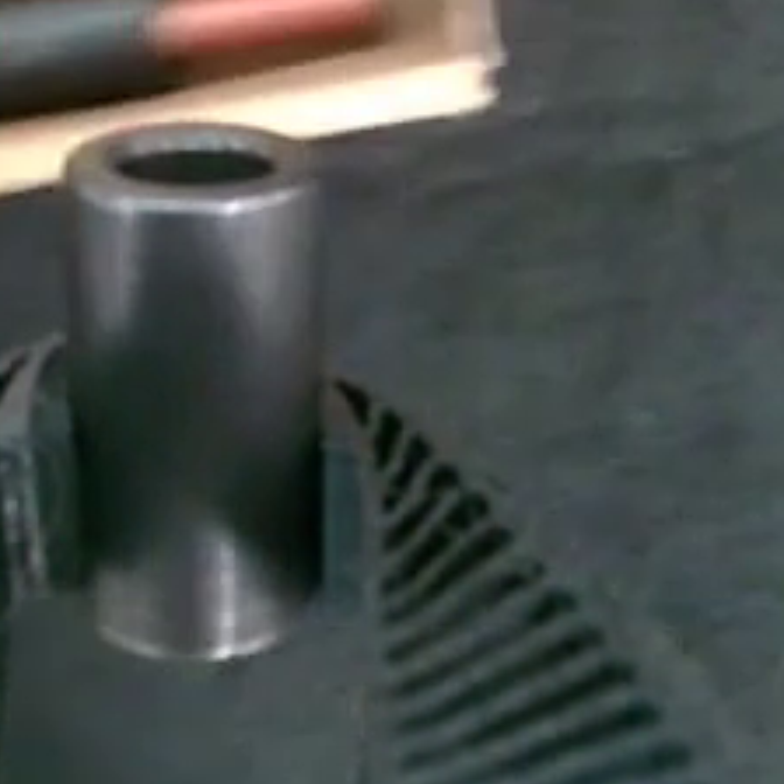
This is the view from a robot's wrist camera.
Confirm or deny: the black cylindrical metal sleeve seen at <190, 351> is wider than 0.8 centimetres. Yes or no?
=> yes
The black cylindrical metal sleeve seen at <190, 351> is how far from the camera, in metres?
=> 0.116 metres
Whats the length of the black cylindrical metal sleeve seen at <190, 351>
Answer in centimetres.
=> 4.1 centimetres
